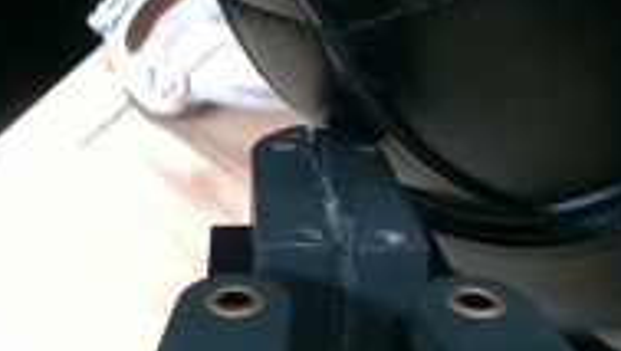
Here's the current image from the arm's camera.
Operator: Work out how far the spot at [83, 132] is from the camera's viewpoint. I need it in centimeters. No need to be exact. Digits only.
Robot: 42
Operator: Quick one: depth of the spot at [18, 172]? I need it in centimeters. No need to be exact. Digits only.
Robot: 43
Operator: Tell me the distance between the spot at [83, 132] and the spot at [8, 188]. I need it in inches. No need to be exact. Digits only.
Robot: 2
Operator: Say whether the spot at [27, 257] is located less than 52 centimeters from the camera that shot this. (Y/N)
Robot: Y
